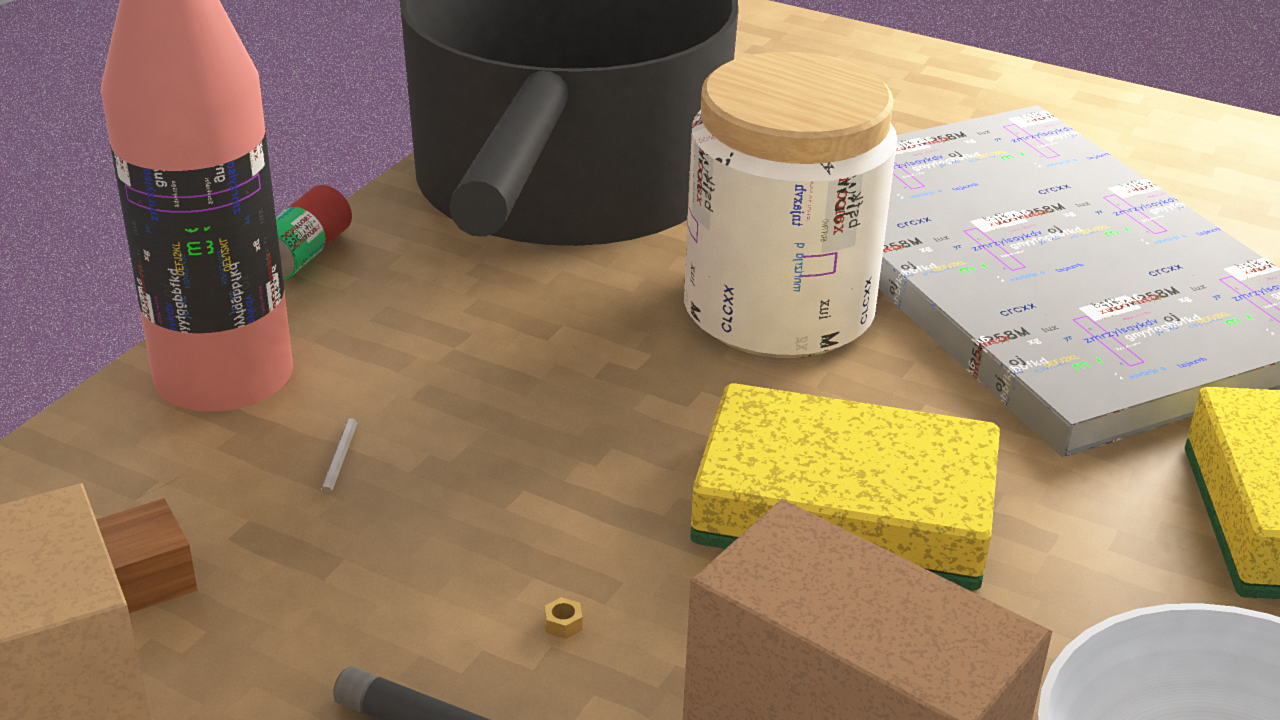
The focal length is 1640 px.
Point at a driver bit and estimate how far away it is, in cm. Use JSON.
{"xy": [339, 456], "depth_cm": 66.5}
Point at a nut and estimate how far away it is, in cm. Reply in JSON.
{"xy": [563, 610], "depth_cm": 59.6}
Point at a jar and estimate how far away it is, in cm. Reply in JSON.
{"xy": [788, 203], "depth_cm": 68.5}
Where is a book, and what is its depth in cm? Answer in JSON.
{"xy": [1072, 279], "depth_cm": 76.5}
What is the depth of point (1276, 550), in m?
0.600
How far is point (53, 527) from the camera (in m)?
0.496
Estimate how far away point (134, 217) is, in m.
0.648
